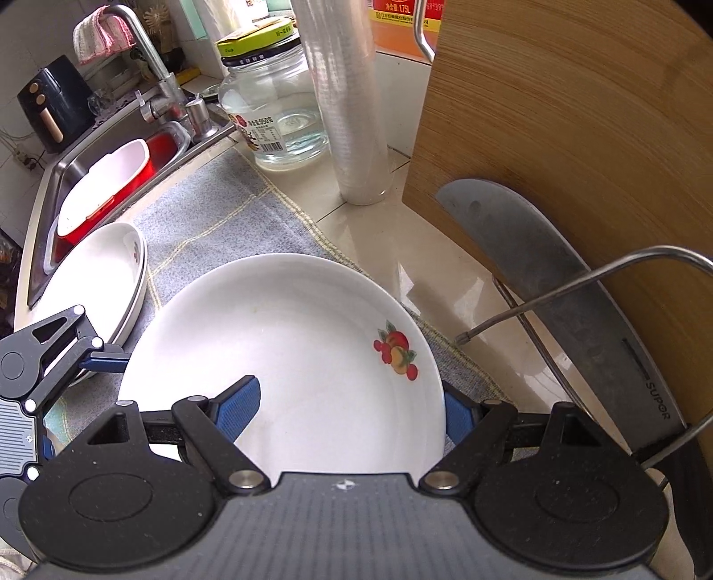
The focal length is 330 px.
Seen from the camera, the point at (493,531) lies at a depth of 1.6in.
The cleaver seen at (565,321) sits 5.1in from the camera.
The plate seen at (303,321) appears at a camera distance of 6.8in.
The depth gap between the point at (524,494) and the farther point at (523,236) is 3.2in.
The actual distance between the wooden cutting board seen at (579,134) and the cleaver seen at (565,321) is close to 3.3in.
